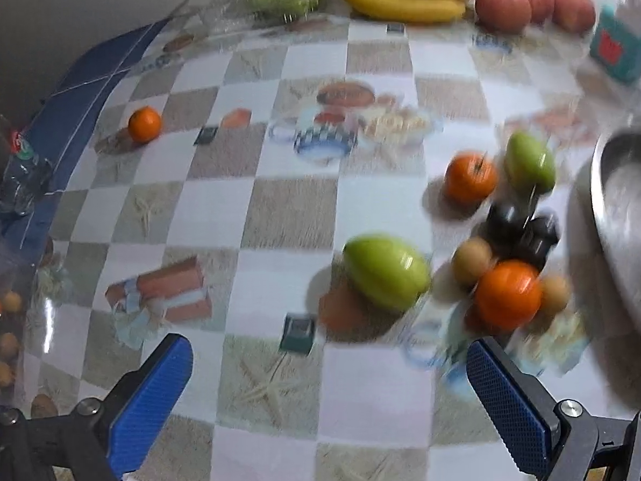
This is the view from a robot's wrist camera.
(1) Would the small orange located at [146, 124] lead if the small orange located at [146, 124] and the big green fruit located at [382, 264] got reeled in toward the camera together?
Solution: no
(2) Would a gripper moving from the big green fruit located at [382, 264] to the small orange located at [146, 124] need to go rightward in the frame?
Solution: no
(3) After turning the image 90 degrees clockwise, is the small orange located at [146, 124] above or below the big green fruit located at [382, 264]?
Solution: above
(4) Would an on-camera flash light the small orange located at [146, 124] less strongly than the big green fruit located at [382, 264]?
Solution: yes
